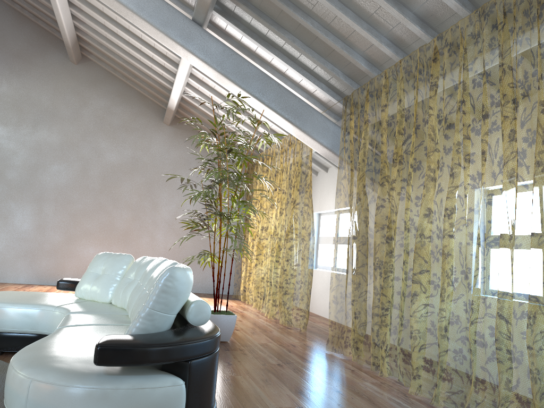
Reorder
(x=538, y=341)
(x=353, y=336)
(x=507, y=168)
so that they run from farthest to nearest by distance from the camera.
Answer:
(x=353, y=336) > (x=507, y=168) > (x=538, y=341)

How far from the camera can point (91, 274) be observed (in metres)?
3.97

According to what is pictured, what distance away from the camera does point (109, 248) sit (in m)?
8.74

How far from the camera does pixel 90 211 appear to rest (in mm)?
8689

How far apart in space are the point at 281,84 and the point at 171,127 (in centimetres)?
459

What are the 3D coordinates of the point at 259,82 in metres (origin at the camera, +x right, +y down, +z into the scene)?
(-0.13, -1.31, 5.06)

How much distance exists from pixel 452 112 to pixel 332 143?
179 inches

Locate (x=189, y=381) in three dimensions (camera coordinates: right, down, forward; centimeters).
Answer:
(-34, 73, 194)

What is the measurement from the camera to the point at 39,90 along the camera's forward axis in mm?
8599

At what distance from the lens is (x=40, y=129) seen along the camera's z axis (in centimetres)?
855

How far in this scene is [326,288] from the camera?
7043mm

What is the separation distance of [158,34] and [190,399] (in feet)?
13.1

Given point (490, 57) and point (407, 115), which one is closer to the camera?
point (490, 57)

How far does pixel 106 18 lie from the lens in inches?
263

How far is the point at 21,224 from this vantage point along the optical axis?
27.4 ft

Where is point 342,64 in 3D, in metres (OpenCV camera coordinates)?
(0.71, -1.39, 4.69)

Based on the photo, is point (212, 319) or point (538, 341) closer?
point (212, 319)

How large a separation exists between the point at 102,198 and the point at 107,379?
7.46 meters

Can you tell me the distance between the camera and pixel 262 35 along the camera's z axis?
16.4 feet

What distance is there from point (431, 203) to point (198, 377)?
11696 millimetres

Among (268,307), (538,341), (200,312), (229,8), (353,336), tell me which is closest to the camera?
(200,312)

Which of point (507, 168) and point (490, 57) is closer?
point (490, 57)

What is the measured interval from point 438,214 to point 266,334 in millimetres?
3558
